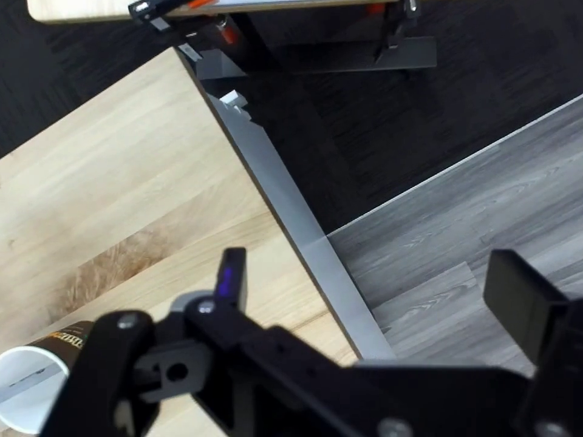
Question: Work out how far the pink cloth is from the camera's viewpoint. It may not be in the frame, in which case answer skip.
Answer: skip

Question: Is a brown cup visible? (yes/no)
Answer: yes

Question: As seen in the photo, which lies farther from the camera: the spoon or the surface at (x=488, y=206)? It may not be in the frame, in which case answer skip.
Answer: skip

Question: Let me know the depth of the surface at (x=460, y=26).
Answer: It's about 1.31 metres away.

